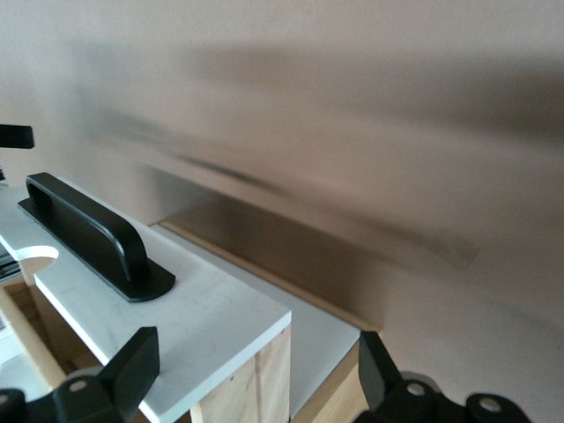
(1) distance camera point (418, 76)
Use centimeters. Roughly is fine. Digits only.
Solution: 20
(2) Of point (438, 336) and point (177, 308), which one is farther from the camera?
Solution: point (438, 336)
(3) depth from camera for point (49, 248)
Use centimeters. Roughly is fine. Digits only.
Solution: 21
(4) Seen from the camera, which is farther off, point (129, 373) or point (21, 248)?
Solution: point (21, 248)
